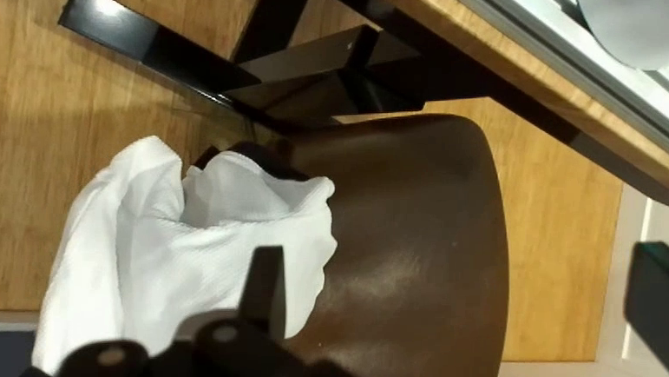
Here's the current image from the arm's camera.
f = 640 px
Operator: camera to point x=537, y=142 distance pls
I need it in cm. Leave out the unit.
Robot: 160.5
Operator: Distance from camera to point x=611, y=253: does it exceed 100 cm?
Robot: Yes.
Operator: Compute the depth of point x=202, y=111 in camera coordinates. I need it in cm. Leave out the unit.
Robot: 122.3
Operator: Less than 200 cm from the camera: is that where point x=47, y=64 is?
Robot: Yes.
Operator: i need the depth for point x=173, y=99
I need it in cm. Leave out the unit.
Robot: 119.9
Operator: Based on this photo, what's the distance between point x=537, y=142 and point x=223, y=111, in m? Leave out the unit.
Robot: 0.815
